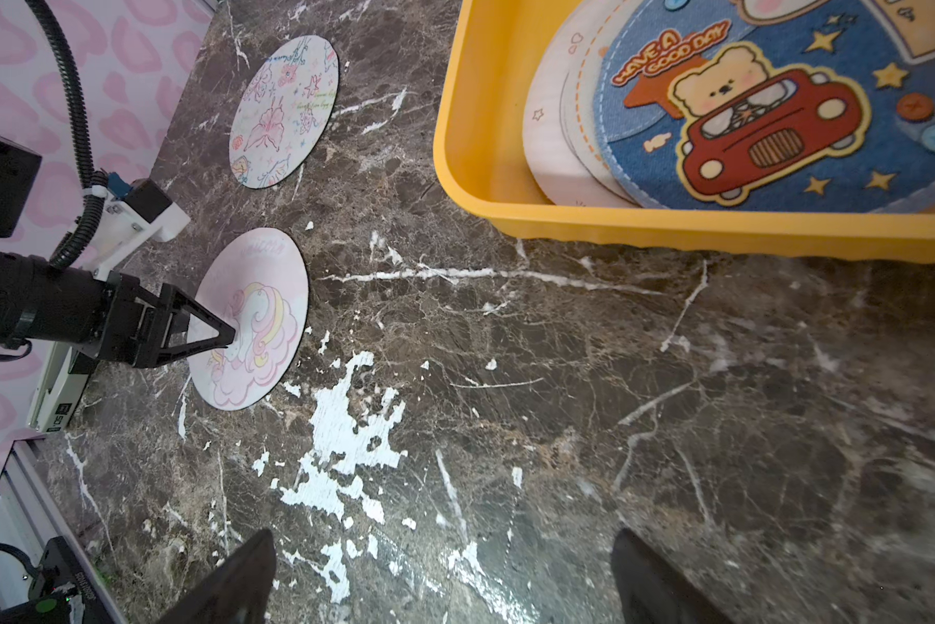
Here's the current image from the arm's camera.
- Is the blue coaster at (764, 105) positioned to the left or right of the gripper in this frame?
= right
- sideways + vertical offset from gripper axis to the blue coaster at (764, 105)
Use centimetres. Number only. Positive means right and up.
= 16.5, 9.7
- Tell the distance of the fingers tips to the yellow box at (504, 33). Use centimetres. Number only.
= 29.6
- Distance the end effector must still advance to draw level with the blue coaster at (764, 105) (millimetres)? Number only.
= 149
